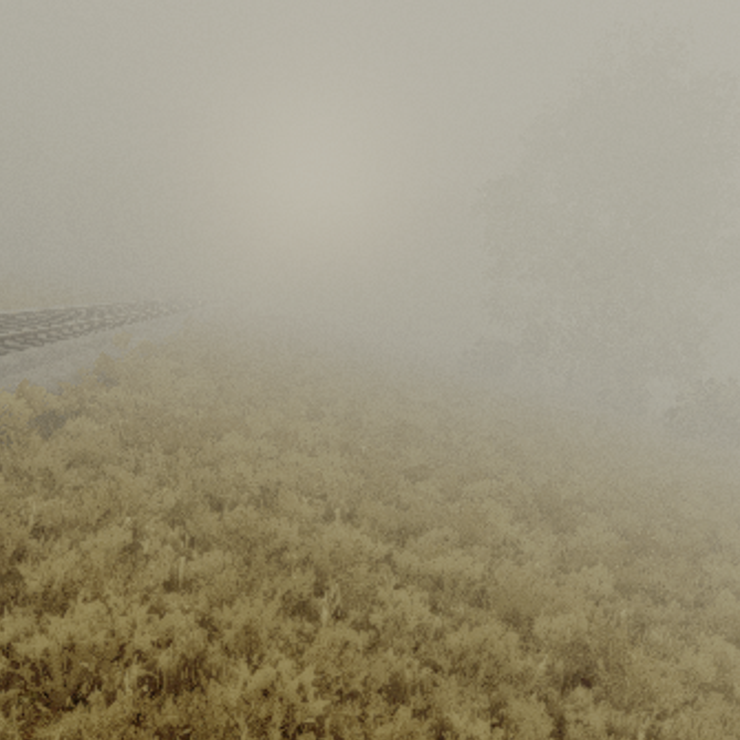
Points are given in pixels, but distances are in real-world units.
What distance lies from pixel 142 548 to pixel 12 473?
2.31m

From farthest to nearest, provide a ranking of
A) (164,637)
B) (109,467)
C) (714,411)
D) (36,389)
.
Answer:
(714,411) > (36,389) > (109,467) > (164,637)

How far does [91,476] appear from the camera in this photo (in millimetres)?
8821

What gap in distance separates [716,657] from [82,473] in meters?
7.43

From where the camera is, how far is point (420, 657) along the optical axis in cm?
595

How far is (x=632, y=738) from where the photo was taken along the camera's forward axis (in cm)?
536

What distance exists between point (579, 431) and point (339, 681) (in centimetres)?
2119

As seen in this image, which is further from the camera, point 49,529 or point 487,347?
point 487,347

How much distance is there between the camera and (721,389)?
30801 millimetres

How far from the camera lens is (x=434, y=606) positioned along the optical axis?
765 centimetres

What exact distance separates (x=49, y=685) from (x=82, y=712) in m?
0.49

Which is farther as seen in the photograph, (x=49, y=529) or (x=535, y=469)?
(x=535, y=469)

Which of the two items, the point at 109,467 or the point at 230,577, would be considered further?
the point at 109,467

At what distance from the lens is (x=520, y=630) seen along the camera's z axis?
6644mm

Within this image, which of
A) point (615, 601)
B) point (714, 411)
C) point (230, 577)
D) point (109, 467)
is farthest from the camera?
point (714, 411)

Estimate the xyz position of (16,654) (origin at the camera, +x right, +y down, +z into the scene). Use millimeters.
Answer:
(-2438, 1964, 4520)

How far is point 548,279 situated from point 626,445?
71.0 feet

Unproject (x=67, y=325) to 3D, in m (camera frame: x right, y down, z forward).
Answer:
(-8.34, -1.09, 19.60)

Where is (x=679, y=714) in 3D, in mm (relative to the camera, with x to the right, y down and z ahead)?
(2630, 2935, 5697)
